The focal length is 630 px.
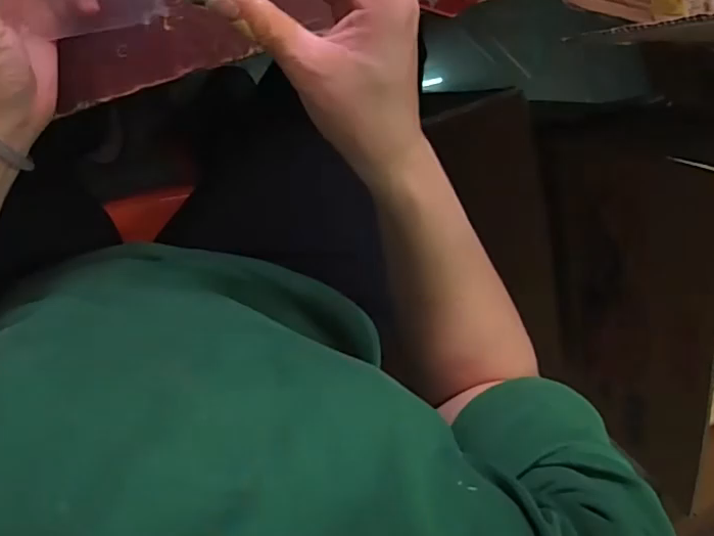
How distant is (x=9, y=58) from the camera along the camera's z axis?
0.875ft

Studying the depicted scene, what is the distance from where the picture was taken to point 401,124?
304 mm

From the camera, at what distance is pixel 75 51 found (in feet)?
1.252

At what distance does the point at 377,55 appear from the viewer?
28.3cm

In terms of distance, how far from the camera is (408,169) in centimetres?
31.9

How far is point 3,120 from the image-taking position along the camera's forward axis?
11.19 inches

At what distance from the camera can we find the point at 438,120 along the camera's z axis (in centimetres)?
69.5
